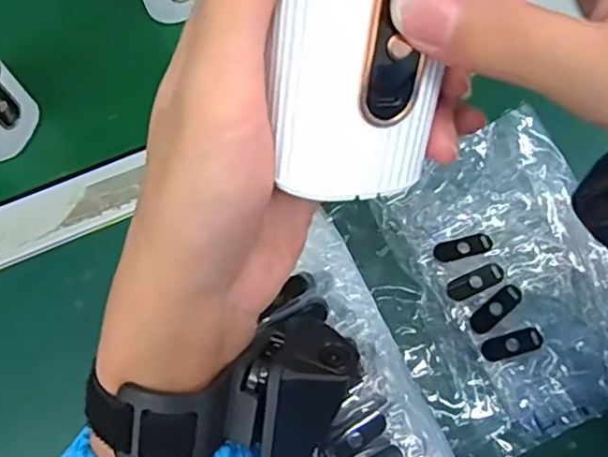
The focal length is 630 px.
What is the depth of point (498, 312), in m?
0.403
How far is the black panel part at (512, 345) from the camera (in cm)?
40.7
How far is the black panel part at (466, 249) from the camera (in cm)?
42.5
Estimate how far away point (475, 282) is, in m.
0.416
